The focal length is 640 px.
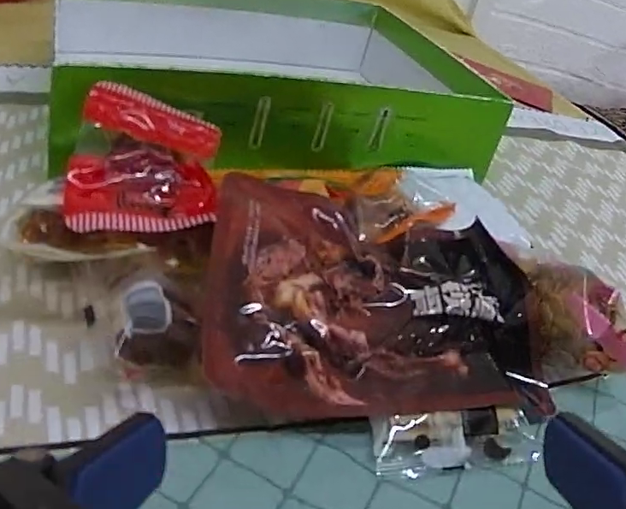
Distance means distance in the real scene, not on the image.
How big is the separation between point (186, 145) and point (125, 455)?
19.6 centimetres

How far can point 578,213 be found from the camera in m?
0.444

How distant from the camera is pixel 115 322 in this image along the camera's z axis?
0.214m

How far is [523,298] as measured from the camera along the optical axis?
0.264 m

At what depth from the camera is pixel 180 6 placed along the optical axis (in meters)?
0.475

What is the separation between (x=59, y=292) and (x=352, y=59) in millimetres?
385

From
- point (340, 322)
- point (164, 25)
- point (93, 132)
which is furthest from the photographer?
point (164, 25)

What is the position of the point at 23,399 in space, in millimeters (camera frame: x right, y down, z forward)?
(-104, 51, 207)

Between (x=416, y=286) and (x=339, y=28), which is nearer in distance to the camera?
(x=416, y=286)

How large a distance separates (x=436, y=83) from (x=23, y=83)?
304 mm

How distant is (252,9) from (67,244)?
12.86 inches

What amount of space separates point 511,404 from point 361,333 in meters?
0.068

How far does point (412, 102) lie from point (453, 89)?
10.1 cm

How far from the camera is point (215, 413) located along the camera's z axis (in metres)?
0.225

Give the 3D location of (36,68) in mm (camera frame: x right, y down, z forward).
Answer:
(-210, -139, 433)

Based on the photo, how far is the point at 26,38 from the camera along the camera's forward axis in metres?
0.483

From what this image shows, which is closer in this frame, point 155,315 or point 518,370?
point 155,315

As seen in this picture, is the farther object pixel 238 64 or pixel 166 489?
pixel 238 64

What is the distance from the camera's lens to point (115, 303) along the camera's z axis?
21.7 cm

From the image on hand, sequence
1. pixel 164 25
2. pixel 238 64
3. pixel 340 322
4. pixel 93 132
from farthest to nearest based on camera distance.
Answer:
pixel 238 64 → pixel 164 25 → pixel 93 132 → pixel 340 322

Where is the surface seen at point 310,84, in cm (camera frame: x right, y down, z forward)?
(-0.2, -8.9, 32.8)

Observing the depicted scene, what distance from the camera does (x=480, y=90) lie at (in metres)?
0.415

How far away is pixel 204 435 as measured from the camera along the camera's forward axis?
216 millimetres
